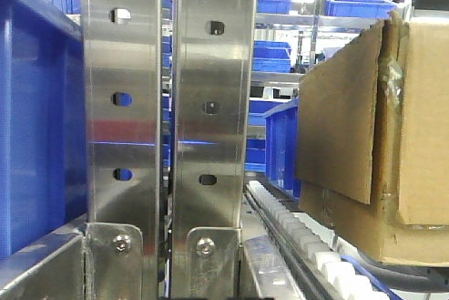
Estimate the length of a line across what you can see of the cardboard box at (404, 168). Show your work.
True size ≈ 18.3 cm
Edge pixels: (400, 263), (411, 24)
Size in pixels = √((411 − 400)² + (263 − 24)²) = 239 px
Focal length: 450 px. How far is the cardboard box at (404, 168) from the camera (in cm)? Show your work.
Depth = focal length × true size ÷ size in pixels = 450 × 18.3 ÷ 239 = 34.5 cm
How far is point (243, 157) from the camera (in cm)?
29.2
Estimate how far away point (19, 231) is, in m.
0.270
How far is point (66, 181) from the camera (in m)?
0.321
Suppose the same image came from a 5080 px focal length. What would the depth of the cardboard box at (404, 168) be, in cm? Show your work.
Depth = focal length × true size ÷ size in pixels = 5080 × 18.3 ÷ 239 = 389.0 cm
